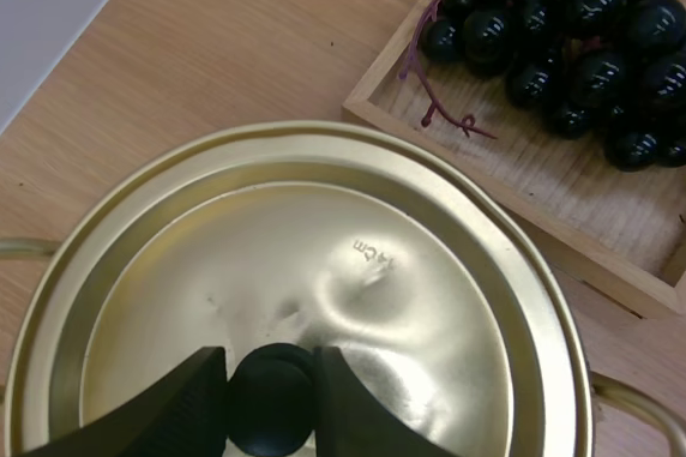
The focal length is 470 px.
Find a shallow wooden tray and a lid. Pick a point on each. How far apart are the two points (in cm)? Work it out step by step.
Shallow wooden tray: at (617, 228), depth ≈ 20.2 cm
Lid: at (307, 234), depth ≈ 14.5 cm
Difference in the image plane ≈ 13.4 cm
Depth difference = 20.2 - 14.5 = 5.7 cm
Total distance = √(difference in the image plane² + depth difference²) = √(13.4² + 5.7²) = 14.6 cm
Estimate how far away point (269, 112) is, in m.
0.232
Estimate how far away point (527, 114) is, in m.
0.212
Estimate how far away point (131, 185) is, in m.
0.146
